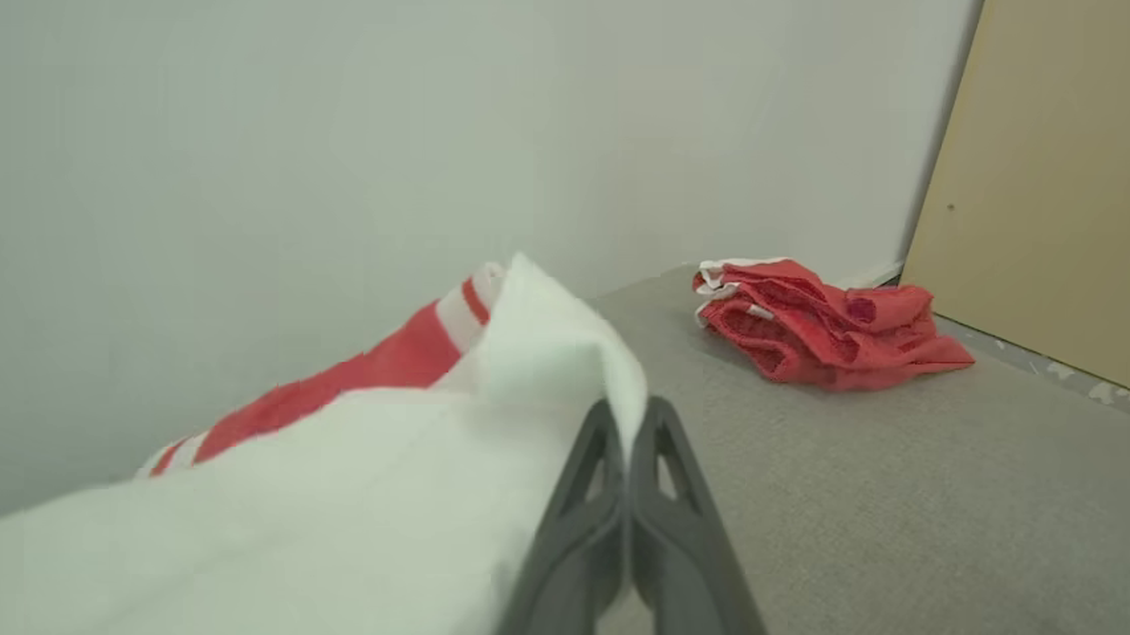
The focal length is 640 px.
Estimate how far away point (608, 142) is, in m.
0.64
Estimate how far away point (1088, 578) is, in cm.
30.9
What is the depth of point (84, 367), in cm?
40.2
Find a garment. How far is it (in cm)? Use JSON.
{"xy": [833, 337], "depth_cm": 40.3}
